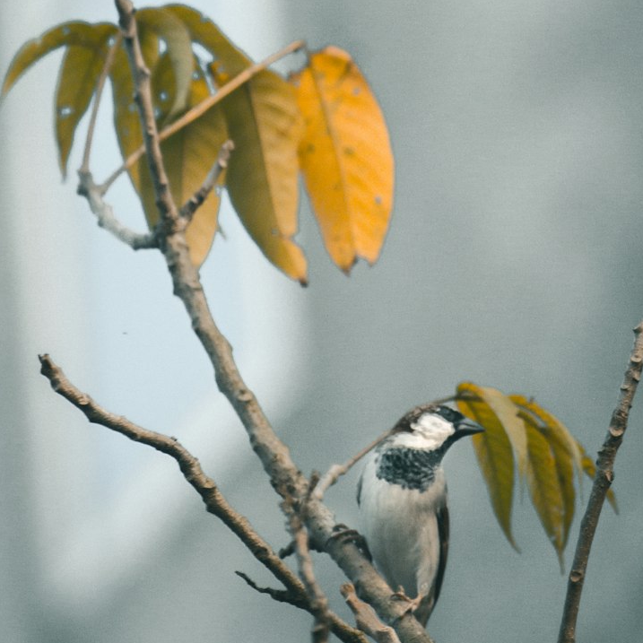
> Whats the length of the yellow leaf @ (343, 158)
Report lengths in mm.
About 87 mm.
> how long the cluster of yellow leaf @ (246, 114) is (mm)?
About 162 mm.
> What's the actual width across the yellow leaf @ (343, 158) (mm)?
About 37 mm.
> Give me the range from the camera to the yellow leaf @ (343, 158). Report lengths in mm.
About 661 mm.
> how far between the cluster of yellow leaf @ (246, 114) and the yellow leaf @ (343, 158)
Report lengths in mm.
About 45 mm.
